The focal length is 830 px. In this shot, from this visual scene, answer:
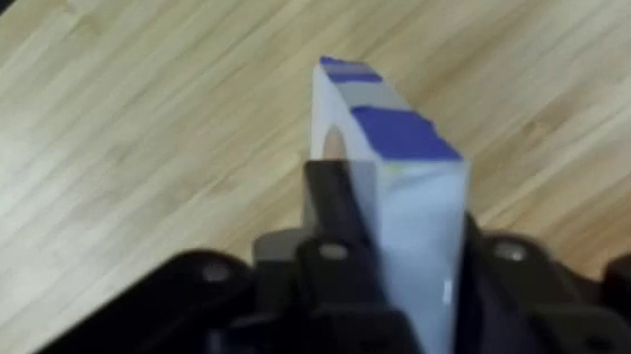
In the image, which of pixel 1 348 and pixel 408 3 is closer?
pixel 408 3

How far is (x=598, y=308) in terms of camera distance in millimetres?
115

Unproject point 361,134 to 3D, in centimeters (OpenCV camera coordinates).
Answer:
(0.8, -0.8, 14.8)

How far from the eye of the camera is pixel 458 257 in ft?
0.45

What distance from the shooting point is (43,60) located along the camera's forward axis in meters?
0.24

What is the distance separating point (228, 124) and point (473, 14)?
77mm

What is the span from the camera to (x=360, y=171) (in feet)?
0.49

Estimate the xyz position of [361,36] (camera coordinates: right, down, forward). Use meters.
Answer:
(0.013, -0.040, 0.237)

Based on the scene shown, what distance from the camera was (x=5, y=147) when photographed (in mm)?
247

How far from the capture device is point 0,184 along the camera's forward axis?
0.25 meters

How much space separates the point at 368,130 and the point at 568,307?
0.167 feet

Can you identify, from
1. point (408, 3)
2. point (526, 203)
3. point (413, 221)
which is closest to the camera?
point (413, 221)

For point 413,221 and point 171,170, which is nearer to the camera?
point 413,221

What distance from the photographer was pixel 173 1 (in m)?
0.23

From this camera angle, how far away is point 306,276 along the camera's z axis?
12.3 centimetres

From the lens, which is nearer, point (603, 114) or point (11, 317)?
point (603, 114)

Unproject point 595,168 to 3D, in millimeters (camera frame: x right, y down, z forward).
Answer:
(81, -3, 252)

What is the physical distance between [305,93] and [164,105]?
42 millimetres

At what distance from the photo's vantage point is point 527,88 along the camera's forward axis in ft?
0.80

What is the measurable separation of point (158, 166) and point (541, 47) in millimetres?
116

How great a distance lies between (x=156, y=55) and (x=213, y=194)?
0.05m

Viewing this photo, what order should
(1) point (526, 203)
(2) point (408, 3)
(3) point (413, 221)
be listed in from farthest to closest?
(1) point (526, 203), (2) point (408, 3), (3) point (413, 221)

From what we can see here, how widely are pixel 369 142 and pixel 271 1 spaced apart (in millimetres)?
103
